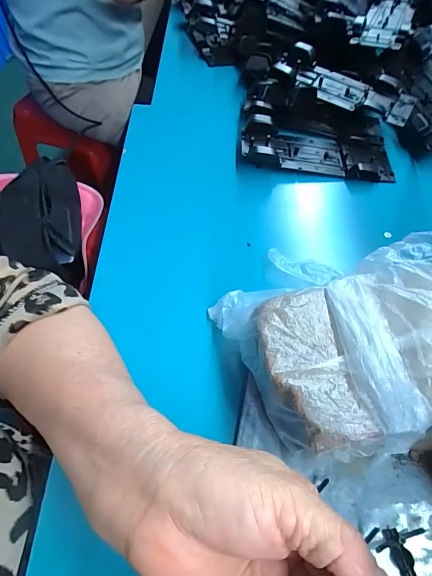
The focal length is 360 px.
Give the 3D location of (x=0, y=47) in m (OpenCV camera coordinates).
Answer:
(-1.063, -1.192, 2.013)

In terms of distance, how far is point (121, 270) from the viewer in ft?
2.637

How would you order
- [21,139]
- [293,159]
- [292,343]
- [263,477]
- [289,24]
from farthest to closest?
[21,139] → [289,24] → [293,159] → [292,343] → [263,477]

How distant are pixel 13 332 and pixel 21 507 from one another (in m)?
0.125

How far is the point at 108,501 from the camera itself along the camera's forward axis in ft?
0.529

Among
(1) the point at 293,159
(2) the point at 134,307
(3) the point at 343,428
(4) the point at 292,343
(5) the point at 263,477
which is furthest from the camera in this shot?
(2) the point at 134,307

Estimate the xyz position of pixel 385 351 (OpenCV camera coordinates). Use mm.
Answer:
(110, 42, 223)

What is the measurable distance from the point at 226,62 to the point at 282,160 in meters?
0.300

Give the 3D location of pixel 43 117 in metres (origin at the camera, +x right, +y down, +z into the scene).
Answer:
(-0.444, -0.442, 1.028)

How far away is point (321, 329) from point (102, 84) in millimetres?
893

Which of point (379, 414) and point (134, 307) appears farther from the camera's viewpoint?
point (134, 307)

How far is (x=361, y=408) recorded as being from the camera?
8.52 inches

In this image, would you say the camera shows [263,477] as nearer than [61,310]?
Yes

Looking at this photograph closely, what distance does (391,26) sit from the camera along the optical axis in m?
0.547

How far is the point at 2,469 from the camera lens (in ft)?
0.824

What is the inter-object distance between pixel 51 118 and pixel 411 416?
109.3cm

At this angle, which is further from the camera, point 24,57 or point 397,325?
point 24,57

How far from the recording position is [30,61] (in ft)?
2.864

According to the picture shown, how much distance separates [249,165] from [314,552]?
40.4cm

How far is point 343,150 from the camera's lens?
0.467 meters

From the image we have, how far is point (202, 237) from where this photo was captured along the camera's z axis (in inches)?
27.99

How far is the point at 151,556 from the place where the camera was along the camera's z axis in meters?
0.144

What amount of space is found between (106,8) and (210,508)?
0.986m
